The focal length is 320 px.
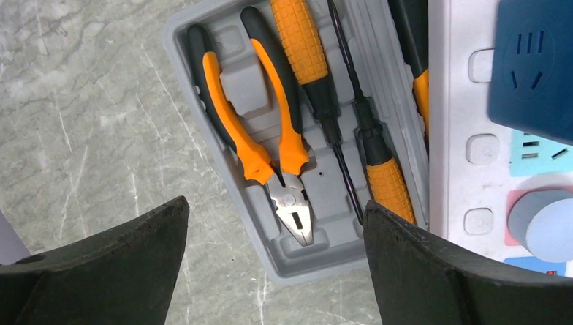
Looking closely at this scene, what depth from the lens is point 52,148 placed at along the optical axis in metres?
0.25

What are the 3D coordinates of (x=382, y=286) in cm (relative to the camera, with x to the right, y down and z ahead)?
(3.6, 4.6, 11.6)

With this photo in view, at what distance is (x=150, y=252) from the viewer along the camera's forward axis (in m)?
0.11

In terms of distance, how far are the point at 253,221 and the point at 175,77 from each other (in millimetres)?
116

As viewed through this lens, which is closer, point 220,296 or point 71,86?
point 71,86

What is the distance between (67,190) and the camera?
0.26 m

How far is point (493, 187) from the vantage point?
0.17 m

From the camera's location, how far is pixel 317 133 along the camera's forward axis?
21.2 cm

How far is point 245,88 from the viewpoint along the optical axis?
202 millimetres

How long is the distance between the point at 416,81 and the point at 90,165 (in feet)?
0.81

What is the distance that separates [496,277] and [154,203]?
0.803 feet

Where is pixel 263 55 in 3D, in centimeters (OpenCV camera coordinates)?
(-1.4, -6.4, 19.1)

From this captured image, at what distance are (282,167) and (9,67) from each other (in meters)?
0.21

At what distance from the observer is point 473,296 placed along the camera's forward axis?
0.06 metres

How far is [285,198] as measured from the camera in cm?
21.9

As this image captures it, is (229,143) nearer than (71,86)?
Yes

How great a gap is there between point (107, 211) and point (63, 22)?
144 millimetres

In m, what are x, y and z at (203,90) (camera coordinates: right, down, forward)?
(-0.052, -0.045, 0.200)

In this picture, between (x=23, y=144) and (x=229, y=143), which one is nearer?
(x=229, y=143)

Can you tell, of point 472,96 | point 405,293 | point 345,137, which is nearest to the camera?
point 405,293

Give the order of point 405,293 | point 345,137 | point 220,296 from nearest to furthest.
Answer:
point 405,293 → point 345,137 → point 220,296

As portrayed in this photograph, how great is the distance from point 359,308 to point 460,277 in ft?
0.75

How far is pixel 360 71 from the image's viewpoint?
193mm
